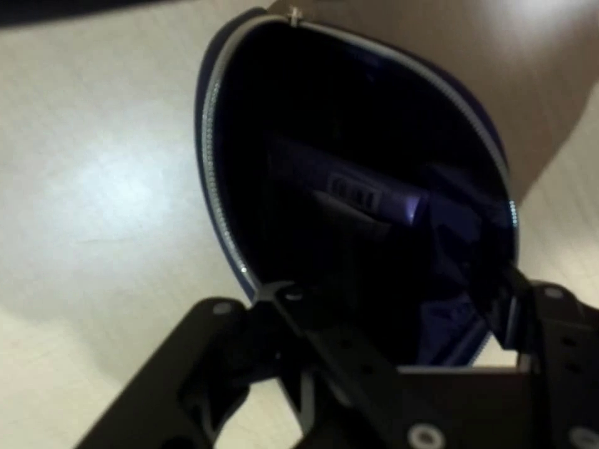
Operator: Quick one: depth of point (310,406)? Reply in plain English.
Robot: Estimated at 4.1 inches.
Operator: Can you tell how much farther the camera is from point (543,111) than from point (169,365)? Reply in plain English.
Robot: Looks like 5.4 inches.
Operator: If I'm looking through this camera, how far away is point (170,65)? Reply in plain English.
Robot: 9.3 inches from the camera.
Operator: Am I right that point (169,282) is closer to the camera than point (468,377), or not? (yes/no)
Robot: No
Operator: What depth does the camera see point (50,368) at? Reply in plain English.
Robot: It's roughly 13.7 inches from the lens.
